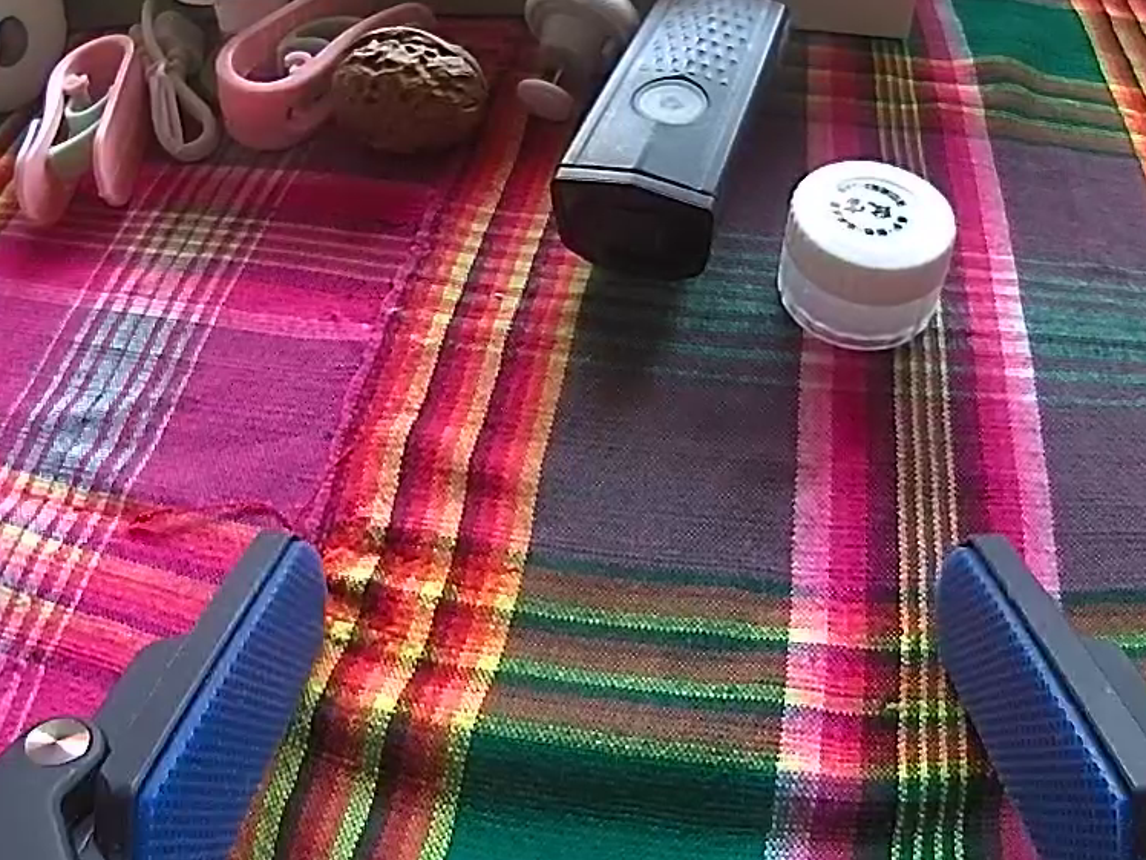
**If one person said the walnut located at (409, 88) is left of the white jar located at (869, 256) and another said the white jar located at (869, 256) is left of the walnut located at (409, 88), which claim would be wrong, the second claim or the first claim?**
the second claim

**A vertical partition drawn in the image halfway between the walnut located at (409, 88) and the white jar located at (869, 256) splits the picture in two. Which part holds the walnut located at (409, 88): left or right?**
left

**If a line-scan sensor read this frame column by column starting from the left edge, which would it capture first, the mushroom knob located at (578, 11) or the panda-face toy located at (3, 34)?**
the panda-face toy

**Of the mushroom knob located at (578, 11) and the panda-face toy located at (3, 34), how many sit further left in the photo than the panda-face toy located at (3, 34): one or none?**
none

